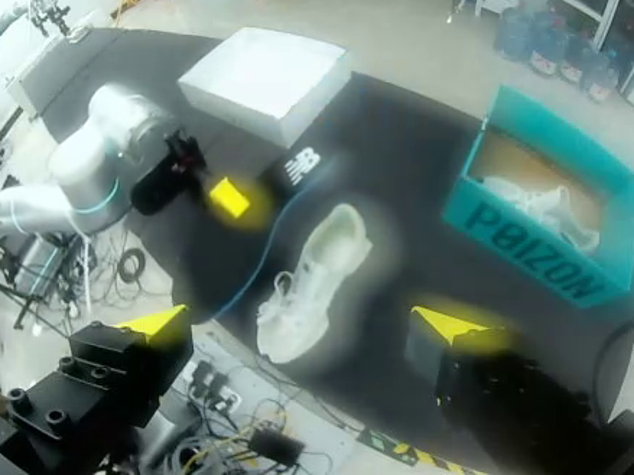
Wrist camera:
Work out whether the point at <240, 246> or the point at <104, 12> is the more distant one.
point at <104, 12>
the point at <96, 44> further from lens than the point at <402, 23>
no
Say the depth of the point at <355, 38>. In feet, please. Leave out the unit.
6.5
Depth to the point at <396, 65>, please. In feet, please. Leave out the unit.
6.0
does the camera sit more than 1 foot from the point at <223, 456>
yes
